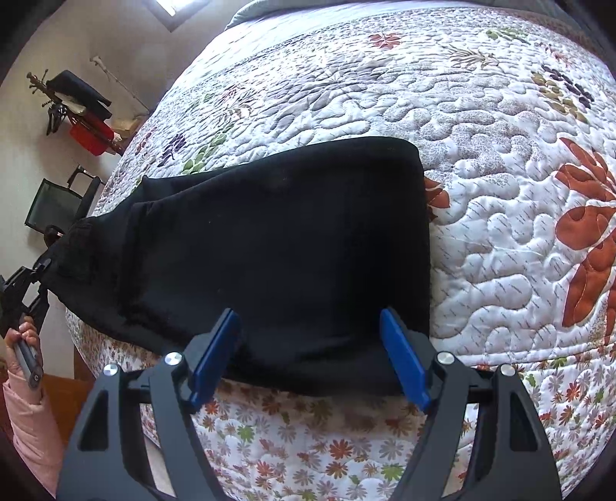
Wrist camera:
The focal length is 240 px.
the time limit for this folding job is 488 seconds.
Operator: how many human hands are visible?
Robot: there's one hand visible.
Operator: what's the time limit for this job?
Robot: 488 seconds
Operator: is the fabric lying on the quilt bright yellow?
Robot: no, it's black.
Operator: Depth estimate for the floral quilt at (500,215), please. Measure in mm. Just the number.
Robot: 103
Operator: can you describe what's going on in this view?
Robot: a piece of black fabric, folded and looking like a pair of pants, is lying on a bed with a floral quilt. dark gripper fingers with blue parts reach in from the bottom, and a hand in a pink sleeve holds another dark tool at the left edge. some dark and red things are hanging in the background at the upper left.
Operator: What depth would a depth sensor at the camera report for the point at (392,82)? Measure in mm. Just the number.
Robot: 173
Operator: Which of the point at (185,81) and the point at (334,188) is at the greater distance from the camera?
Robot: point at (185,81)
